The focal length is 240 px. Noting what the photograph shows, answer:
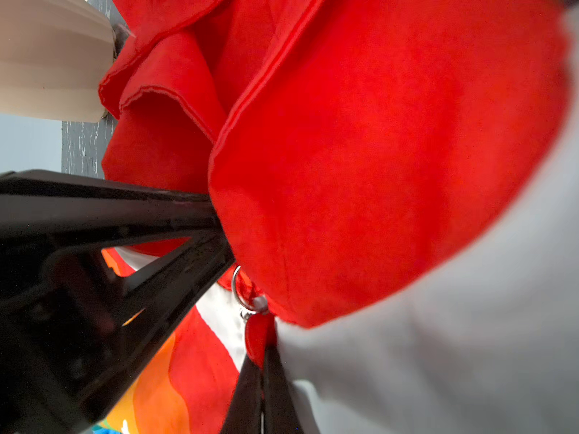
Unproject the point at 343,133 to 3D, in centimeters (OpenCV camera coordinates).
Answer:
(1.3, -2.0, 6.4)

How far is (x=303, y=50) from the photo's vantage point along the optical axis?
0.193 feet

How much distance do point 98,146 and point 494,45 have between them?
0.378 meters

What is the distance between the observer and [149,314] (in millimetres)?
79

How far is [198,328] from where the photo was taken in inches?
4.84

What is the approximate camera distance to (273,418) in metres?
0.060

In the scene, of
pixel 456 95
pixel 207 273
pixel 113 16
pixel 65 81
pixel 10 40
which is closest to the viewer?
pixel 456 95

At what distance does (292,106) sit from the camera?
64 mm

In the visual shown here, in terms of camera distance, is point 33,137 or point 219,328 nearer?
point 219,328

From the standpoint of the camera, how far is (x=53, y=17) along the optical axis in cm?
19.1

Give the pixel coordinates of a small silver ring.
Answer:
(241, 287)

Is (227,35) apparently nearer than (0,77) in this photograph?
Yes

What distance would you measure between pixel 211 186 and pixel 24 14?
25.8 centimetres

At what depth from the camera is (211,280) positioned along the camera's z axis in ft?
0.301

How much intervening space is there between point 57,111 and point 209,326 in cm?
27.7

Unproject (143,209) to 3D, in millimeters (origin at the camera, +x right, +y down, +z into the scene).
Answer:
(-44, -2, 69)

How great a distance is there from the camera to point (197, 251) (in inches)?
3.64

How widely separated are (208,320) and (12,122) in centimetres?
68.2
